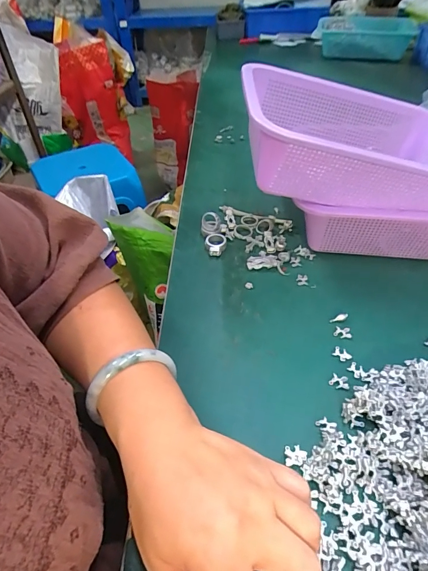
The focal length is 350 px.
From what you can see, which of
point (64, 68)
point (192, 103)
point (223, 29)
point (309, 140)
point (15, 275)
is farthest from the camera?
point (64, 68)

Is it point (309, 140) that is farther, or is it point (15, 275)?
point (309, 140)

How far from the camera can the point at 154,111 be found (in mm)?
1463

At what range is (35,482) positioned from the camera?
165 millimetres

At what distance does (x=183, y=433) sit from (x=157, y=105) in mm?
1478

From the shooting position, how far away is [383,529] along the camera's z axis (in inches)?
9.10

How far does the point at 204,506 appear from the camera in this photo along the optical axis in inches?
7.32

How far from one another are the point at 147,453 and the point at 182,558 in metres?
0.05

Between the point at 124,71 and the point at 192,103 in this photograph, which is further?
the point at 124,71

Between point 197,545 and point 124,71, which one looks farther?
point 124,71

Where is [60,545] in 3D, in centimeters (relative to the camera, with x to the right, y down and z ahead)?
(-7.6, 12.8, 17.3)

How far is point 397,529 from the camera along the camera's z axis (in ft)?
0.75

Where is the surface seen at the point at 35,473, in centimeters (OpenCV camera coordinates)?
(-8.5, 8.9, 16.6)

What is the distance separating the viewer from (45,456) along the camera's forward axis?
17.4 centimetres

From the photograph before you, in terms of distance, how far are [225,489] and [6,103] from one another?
1.66 metres

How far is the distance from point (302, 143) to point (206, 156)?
355 millimetres

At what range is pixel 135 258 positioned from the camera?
628mm

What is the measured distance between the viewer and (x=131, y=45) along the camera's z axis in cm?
223.0

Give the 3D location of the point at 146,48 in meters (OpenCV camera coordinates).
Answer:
(-0.459, -1.611, 2.379)

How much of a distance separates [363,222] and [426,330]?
12.4 centimetres

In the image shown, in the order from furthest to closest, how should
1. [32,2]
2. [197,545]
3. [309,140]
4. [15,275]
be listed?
[32,2]
[309,140]
[15,275]
[197,545]

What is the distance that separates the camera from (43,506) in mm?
167

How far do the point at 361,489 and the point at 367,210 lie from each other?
0.25 metres
